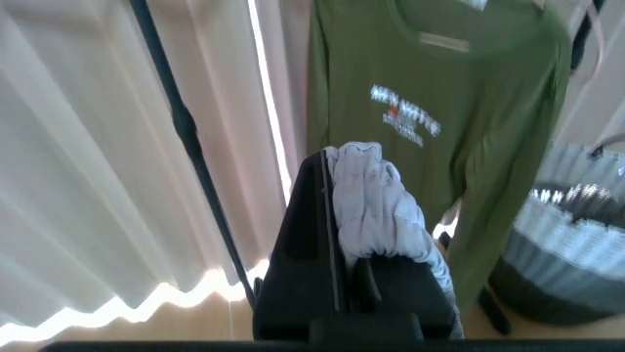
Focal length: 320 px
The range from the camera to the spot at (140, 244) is 1.004 metres.
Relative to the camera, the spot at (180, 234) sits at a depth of 1.007 metres.
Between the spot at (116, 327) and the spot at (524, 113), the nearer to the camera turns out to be the spot at (524, 113).
